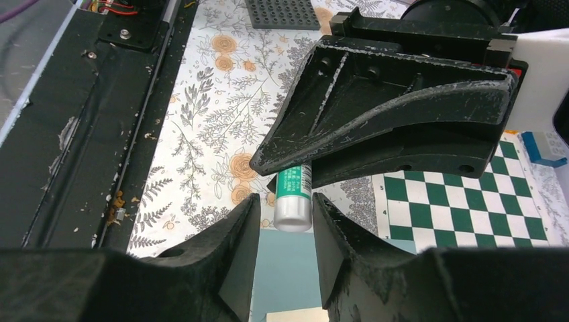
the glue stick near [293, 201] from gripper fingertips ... 0.007 m
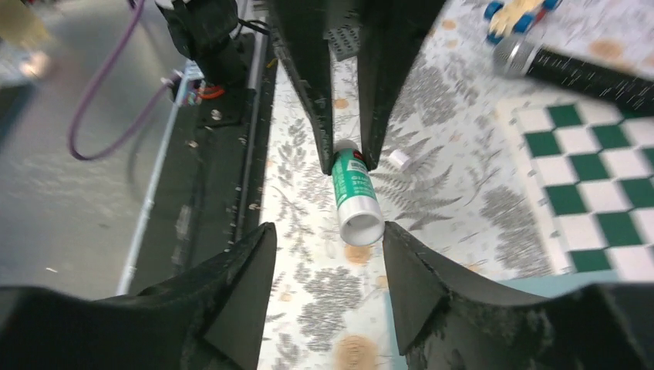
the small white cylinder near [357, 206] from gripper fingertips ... 0.018 m
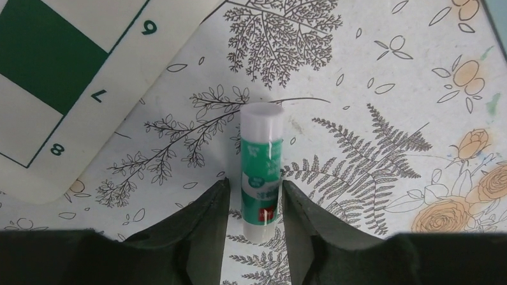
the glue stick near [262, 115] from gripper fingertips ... 0.047 m
